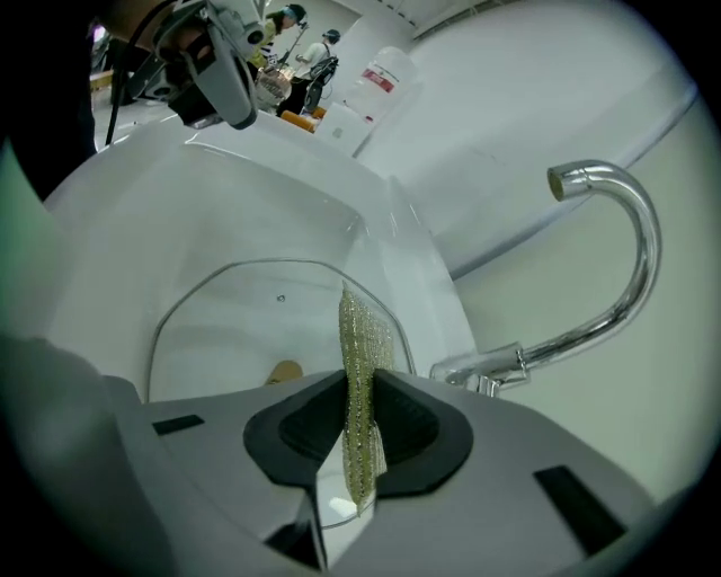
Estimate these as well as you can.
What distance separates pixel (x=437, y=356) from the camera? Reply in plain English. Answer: The image puts pixel (x=437, y=356) at a depth of 0.215 meters.
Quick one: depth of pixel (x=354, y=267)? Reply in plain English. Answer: Measured from the camera, pixel (x=354, y=267) is 0.288 meters away.
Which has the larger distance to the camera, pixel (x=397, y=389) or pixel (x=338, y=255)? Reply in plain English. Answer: Ranking pixel (x=397, y=389) and pixel (x=338, y=255) by depth, the farther comes out as pixel (x=338, y=255).
